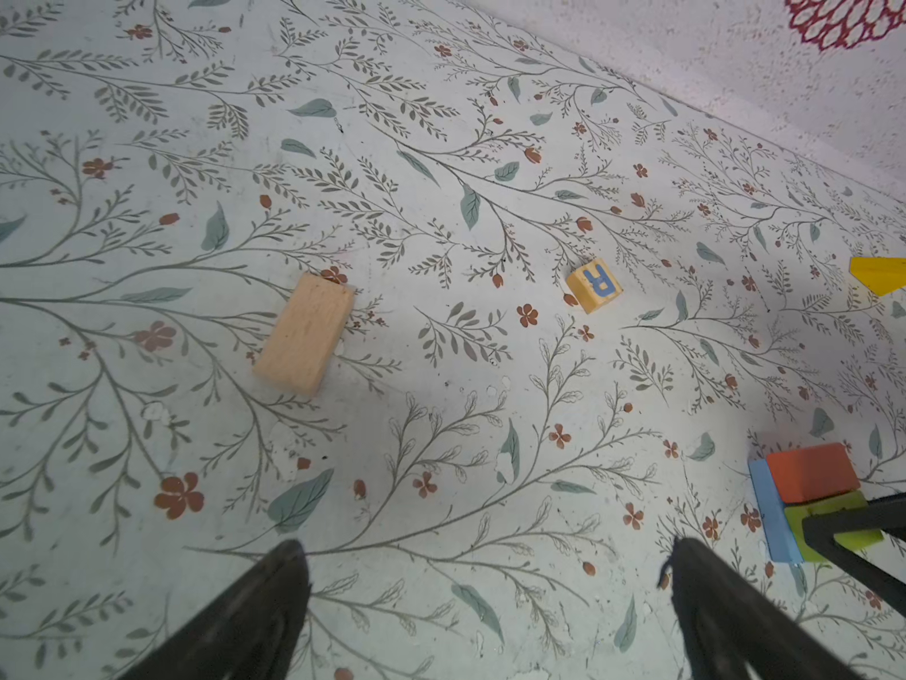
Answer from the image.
1. Say the wood block tower is blown rightward. Does it drift toward the edge or the middle of the image?
The edge
2. From the camera's view, can you rule out the wood block tower being to the left of the plain tan oblong wood block at pixel x=304, y=333?
Yes
